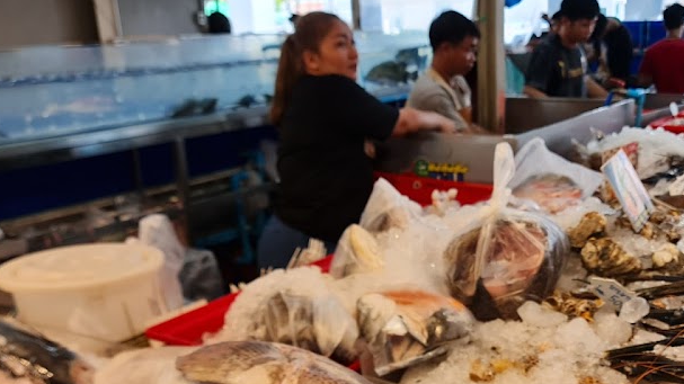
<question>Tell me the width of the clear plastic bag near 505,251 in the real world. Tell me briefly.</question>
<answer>Approximately 0.23m.</answer>
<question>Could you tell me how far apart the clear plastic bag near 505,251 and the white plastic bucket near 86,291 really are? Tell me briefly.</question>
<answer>Best guess: 0.79m.</answer>
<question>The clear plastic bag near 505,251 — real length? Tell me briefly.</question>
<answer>I'd guess 0.34m.</answer>
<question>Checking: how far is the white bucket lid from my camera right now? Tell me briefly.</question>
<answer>1.81m.</answer>
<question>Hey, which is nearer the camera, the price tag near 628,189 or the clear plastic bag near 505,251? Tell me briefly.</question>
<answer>Should be the clear plastic bag.</answer>
